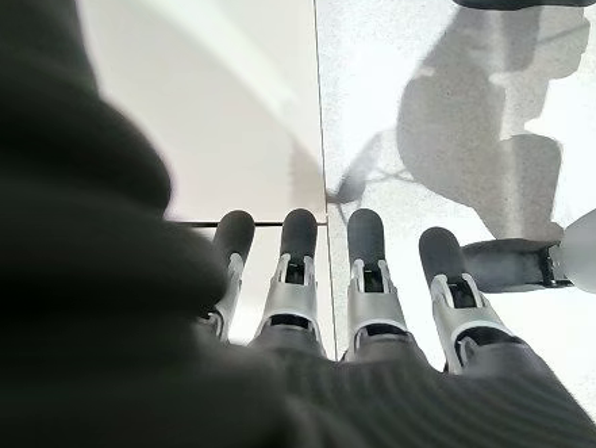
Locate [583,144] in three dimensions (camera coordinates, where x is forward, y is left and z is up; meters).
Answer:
(0.492, -0.349, 0.097)

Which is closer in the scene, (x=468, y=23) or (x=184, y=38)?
(x=184, y=38)

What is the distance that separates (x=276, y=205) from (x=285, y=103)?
4.32 inches

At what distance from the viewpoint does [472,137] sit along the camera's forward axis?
1.726 feet

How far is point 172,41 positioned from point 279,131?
0.508ft

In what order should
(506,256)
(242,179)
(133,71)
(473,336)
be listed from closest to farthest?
(473,336), (133,71), (242,179), (506,256)

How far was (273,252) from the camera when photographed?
33.8 cm

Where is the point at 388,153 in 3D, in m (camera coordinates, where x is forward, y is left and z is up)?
(0.557, -0.126, 0.098)

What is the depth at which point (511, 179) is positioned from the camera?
0.512 m

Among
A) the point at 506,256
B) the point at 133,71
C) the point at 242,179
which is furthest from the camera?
the point at 506,256

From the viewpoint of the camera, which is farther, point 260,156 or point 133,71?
point 260,156

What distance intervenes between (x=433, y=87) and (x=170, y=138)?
0.430m

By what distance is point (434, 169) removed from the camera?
539 mm

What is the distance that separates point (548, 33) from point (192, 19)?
1.546 feet

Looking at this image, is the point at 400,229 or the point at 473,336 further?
the point at 400,229

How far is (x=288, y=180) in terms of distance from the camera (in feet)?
1.279

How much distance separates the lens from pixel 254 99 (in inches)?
12.94

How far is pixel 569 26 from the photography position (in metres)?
0.498

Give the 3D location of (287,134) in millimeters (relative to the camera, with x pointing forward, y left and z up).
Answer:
(393, 10, 88)

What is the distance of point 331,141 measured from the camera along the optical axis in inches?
22.72

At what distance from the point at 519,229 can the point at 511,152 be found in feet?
0.323

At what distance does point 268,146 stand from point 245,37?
3.49 inches

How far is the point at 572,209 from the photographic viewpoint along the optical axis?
1.608 ft
